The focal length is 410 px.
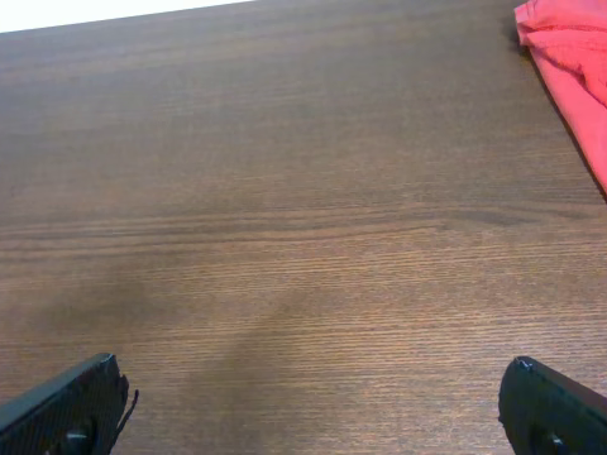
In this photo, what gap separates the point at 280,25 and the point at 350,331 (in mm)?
414

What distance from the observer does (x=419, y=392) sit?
8.87 inches

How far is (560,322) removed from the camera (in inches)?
9.41

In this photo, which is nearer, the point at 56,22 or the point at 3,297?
the point at 3,297

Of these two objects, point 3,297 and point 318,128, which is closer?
point 3,297

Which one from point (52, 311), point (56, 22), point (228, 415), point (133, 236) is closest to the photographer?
point (228, 415)

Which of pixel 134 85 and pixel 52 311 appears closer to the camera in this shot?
pixel 52 311

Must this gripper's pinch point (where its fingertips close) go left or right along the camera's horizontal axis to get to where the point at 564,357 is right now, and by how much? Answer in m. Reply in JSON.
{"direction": "right", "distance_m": 0.146}

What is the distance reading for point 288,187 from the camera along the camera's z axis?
33.5cm

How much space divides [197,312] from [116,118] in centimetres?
26.0

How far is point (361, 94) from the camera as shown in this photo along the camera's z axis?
404 millimetres

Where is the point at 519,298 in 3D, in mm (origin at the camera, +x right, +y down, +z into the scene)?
(134, 45, 252)

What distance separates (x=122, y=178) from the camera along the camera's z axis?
36.6 cm

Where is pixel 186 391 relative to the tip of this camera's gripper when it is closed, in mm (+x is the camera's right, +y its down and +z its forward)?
(-70, 62, 147)

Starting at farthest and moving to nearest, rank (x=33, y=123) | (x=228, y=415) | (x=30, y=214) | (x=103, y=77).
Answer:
1. (x=103, y=77)
2. (x=33, y=123)
3. (x=30, y=214)
4. (x=228, y=415)

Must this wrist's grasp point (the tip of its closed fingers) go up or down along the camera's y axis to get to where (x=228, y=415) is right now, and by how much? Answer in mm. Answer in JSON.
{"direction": "down", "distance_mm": 71}

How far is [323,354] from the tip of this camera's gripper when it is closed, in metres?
0.16

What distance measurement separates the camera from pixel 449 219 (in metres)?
0.30

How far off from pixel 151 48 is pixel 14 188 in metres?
0.24

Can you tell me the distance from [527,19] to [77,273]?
0.48 metres

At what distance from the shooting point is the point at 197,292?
28.3 cm

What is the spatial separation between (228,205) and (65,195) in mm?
152

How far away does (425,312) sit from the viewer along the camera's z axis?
25.4 centimetres

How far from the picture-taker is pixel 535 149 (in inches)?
12.94

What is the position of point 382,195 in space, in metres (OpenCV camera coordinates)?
(0.062, -0.025, 0.318)

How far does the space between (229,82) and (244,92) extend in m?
0.03

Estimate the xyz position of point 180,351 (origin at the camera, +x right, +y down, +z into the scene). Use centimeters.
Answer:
(-7.7, 7.8, 25.8)
